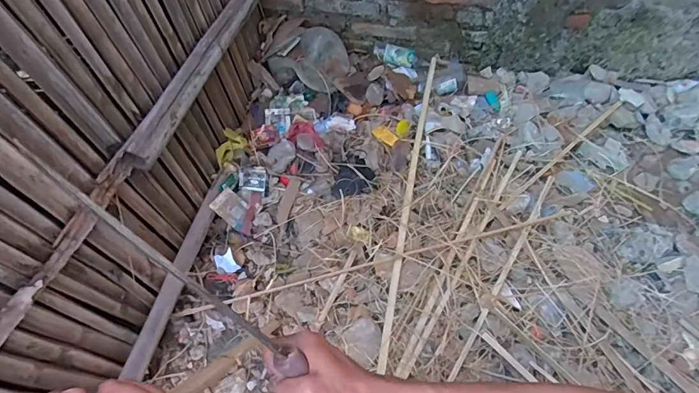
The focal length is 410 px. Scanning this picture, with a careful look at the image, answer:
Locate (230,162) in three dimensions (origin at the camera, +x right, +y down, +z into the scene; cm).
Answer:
(-34.0, -9.6, 116.6)

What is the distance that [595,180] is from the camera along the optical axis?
3.693 ft

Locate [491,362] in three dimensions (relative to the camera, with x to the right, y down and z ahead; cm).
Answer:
(31.5, 37.0, 89.1)

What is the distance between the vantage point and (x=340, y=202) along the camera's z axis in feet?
3.694

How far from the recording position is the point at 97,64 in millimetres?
762

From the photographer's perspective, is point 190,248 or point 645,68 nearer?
point 190,248

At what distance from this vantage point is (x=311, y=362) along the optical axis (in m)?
0.424

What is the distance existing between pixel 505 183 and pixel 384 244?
38.0 cm

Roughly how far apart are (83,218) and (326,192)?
23.29 inches

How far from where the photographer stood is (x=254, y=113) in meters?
1.297

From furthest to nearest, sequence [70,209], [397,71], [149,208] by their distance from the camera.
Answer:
[397,71] → [149,208] → [70,209]

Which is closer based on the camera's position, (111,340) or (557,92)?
(111,340)

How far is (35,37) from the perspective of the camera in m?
0.645

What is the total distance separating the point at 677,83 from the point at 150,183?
1549 millimetres

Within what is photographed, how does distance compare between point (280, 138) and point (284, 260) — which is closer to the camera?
point (284, 260)

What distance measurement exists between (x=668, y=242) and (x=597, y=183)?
0.221 meters

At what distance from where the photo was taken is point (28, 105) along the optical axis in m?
0.649

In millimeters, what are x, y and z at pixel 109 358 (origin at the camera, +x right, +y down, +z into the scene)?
(-503, 342, 842)

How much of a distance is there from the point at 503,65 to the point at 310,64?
62.9 cm

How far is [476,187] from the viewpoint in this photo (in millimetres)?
1100

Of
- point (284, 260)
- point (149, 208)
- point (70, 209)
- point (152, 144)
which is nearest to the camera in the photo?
point (70, 209)

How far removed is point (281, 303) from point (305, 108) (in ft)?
2.063

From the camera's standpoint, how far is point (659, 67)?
1.298m
